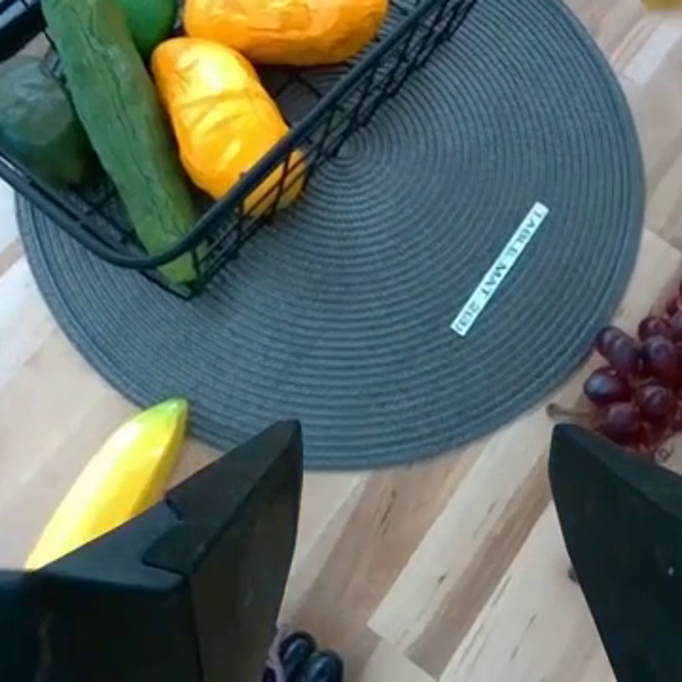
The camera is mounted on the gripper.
Would lifting the cucumber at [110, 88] straight up in the picture leave it on the left side of the image?
Answer: yes
If you had to point to where the cucumber is, would you point right or left of centre?
Answer: left
